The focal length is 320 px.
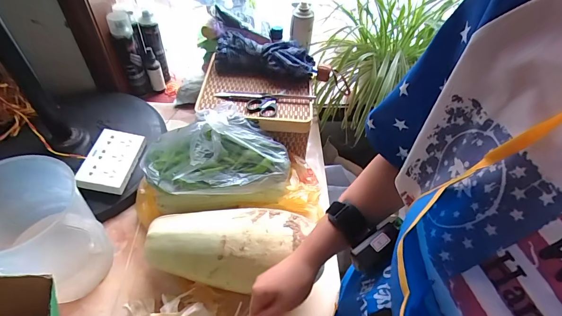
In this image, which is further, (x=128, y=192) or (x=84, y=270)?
(x=128, y=192)

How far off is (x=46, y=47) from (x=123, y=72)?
0.562 feet

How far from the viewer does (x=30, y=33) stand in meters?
0.743

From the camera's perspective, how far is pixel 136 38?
859 mm

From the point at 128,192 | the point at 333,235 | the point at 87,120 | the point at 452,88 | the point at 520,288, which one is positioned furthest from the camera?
the point at 87,120

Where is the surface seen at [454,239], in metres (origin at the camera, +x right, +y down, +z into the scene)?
(0.126, 0.059, 0.236)

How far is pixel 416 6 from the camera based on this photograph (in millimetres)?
804

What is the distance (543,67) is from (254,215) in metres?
0.420

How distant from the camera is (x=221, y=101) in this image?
681 millimetres

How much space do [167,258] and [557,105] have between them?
1.725 ft

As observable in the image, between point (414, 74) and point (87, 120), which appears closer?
point (414, 74)

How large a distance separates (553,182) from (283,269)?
11.84 inches

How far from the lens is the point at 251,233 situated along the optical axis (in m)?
0.503

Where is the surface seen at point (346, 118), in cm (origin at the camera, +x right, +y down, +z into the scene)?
(18.3, -11.0, 90.5)

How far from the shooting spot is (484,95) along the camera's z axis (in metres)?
0.243

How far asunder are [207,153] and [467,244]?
1.512ft

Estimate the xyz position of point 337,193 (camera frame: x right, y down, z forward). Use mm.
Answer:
(147, 94, 851)

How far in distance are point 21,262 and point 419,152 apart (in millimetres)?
537

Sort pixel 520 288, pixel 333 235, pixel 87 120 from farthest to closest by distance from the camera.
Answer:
pixel 87 120 > pixel 333 235 > pixel 520 288

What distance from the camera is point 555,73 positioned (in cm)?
19.7

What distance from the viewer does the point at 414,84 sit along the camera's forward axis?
1.049ft

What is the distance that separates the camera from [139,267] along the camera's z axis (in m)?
0.600

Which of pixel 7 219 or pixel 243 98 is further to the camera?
pixel 243 98
